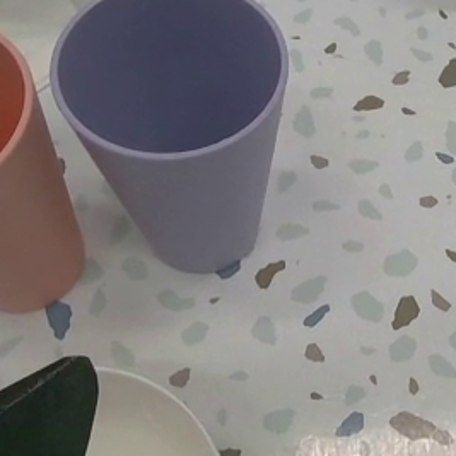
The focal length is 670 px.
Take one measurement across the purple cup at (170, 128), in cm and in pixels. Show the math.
True span ≈ 8.2 cm
Opposite edges: (102, 174), (285, 51)
Span in the image = √((285 - 102)² + (174 - 51)²) = 220 px
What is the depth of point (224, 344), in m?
0.332
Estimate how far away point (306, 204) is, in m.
0.368
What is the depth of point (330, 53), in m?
0.413
